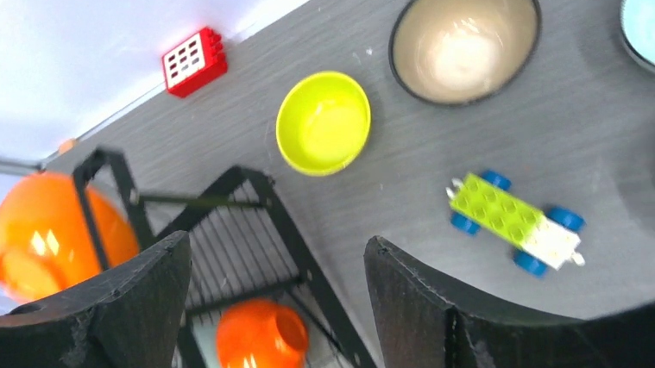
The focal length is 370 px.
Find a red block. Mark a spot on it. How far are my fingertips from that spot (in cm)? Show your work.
Where the fingertips would meet: at (277, 244), depth ≈ 14.9 cm
Red block: at (193, 64), depth ≈ 54.5 cm
Forward = object depth - fingertip depth = 54.5 - 14.9 = 39.6 cm
Right of the fingertips ≈ -13.0 cm
Down from the fingertips ≈ -21.5 cm
Distance = sqrt(forward^2 + right^2 + down^2) = sqrt(39.6^2 + (-13.0)^2 + (-21.5)^2) = 46.9 cm
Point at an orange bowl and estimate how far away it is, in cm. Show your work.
Position in the image: (262, 339)
Edges: (217, 349), (306, 349)
Size in the image = 306 - 217 = 89 px
Physical size ≈ 9.3 cm
Depth = focal length * physical size / size in the image = 370 * 9.3 / 89 = 38.7 cm
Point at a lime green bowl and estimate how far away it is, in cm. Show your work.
Position in the image: (323, 118)
Edges: (276, 123), (369, 123)
Size in the image = 369 - 276 = 93 px
Physical size ≈ 10.8 cm
Depth = focal length * physical size / size in the image = 370 * 10.8 / 93 = 43.0 cm
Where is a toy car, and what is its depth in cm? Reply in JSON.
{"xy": [541, 234], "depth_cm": 31.8}
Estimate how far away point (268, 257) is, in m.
0.488
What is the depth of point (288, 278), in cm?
44.2
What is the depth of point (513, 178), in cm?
35.6
